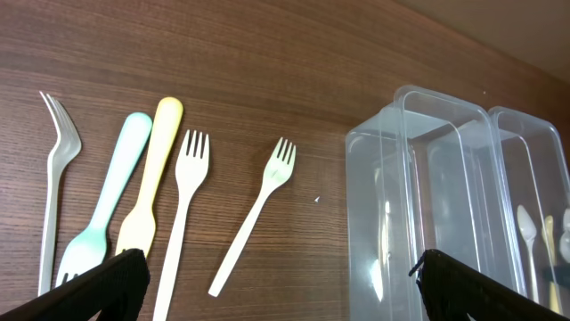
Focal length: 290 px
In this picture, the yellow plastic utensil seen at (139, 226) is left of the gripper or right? Left
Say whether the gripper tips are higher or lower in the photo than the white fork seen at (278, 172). Lower
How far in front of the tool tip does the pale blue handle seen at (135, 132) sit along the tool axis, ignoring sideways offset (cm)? 16 centimeters
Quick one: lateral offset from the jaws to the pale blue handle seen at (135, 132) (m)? Left by 0.13 meters
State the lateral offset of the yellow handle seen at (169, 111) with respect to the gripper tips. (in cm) Left by 10 centimeters
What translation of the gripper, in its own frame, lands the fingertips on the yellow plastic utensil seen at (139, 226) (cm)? Left by 12 centimeters; down by 8 centimeters; forward by 11 centimeters
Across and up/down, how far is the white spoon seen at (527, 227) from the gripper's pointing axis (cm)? Right by 32 centimeters; down by 17 centimeters
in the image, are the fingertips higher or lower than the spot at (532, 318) Higher
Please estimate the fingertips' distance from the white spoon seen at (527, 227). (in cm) 43 centimeters
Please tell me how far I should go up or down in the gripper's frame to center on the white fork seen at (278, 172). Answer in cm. Down by 6 centimeters
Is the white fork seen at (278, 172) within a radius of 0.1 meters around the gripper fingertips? No
